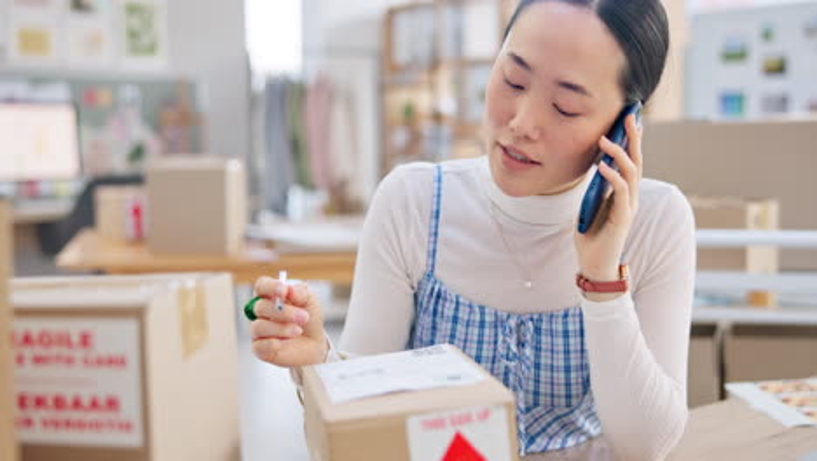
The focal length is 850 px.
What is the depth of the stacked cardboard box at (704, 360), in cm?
167.0
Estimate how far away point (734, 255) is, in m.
1.946
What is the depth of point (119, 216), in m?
3.586
